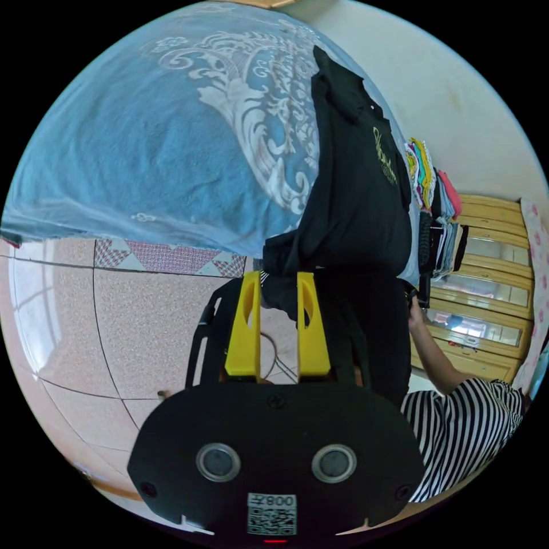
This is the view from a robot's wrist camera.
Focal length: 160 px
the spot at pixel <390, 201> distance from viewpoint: 28.8 cm
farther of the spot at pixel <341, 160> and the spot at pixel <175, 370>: The spot at pixel <175, 370>
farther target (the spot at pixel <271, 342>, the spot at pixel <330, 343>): The spot at pixel <271, 342>
